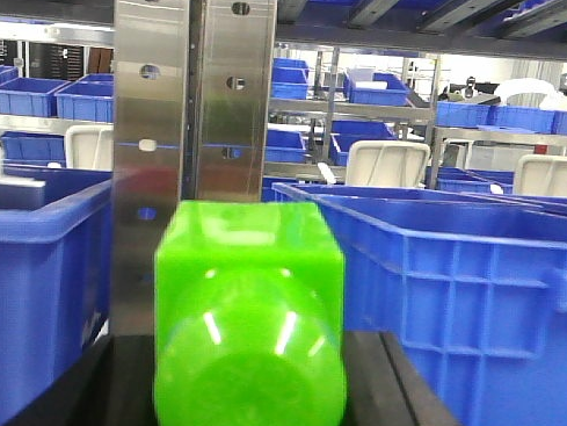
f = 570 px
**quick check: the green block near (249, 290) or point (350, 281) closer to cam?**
It's the green block near (249, 290).

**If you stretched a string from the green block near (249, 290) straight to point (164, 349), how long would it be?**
Looks like 1.5 centimeters.

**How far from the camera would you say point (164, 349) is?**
Depth: 8.4 centimeters.

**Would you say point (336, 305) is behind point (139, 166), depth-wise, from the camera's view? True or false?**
False

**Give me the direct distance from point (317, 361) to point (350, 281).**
Just about 40.9 centimeters.

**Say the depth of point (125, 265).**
Close to 40.7 centimeters.

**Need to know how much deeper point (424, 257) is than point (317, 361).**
About 29.7 centimeters further away.

